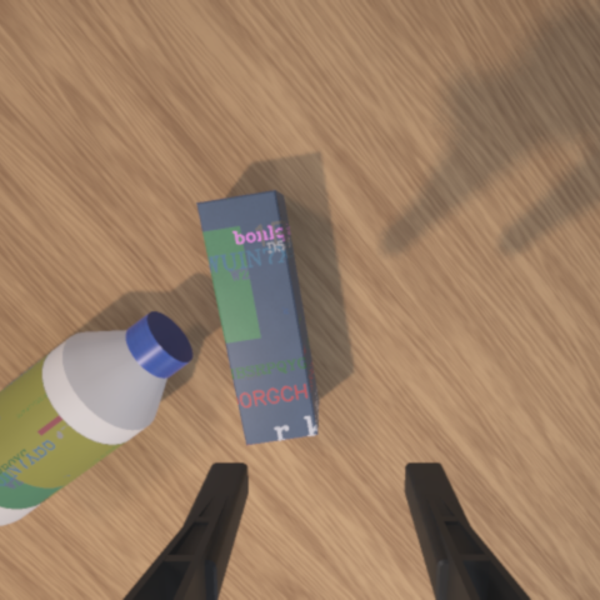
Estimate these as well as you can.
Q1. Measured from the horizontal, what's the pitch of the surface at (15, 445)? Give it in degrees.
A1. 6

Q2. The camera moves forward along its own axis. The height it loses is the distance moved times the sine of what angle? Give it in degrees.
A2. 79

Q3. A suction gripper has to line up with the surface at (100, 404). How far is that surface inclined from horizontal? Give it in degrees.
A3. 34

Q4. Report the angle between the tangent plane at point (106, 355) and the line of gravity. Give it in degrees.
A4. 44

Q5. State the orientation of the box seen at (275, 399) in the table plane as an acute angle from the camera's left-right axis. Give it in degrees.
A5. 80

